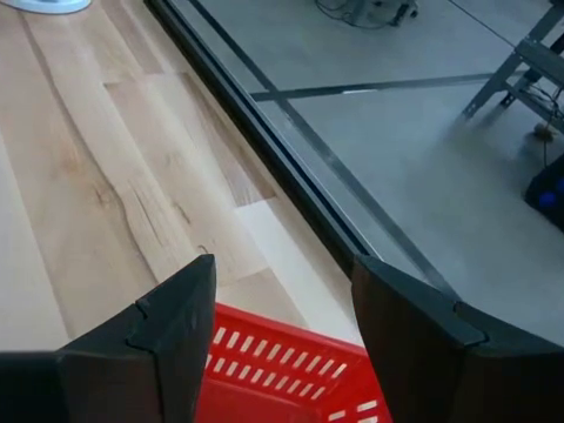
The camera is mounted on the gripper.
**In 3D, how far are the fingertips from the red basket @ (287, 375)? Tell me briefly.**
roughly 110 mm

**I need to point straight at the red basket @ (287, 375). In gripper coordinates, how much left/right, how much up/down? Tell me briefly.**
Shift 5 mm right and 94 mm down.

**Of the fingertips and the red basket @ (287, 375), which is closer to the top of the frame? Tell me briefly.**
The fingertips are nearer the top of the frame than the red basket @ (287, 375).

